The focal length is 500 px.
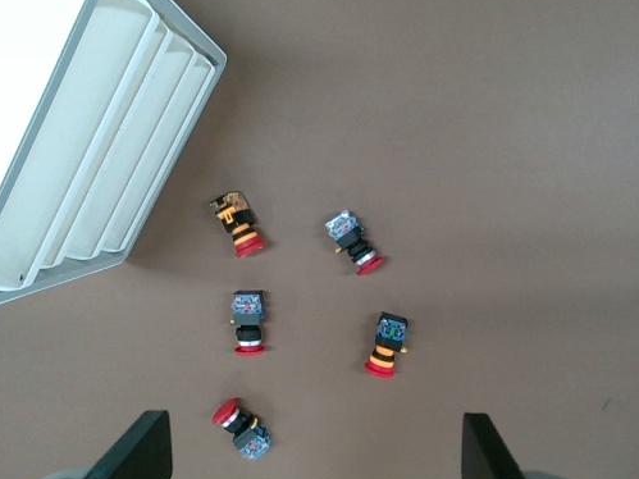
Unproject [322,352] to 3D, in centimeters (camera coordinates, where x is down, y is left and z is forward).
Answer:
(14.6, -0.4, 63.6)

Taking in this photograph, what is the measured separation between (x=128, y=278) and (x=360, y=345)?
307mm

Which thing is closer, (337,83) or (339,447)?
(337,83)

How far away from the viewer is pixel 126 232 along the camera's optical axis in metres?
0.61

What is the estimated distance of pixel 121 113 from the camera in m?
0.45

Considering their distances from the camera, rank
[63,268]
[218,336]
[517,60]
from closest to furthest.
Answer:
[63,268], [517,60], [218,336]

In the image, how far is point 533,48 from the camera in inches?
22.78

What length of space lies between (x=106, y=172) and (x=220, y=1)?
25.5 centimetres

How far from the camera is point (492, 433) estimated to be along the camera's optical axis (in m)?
0.13

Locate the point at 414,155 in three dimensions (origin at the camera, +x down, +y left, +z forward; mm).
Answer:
(-102, -116, 601)

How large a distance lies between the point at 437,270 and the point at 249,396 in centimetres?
29.3

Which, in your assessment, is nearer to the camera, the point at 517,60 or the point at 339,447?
the point at 517,60

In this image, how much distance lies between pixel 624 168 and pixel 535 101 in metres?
0.14

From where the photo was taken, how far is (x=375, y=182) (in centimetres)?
60.8

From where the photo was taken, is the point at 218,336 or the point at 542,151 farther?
the point at 218,336

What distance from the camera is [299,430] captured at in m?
0.65

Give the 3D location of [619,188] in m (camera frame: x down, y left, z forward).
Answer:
(-0.062, -0.369, 0.590)

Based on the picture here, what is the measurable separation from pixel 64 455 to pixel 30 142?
504mm

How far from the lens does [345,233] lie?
588 millimetres

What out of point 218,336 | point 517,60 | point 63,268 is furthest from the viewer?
point 218,336

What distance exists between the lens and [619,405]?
61.9 cm

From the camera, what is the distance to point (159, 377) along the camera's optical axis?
65.4cm

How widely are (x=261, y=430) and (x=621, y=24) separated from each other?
2.184ft
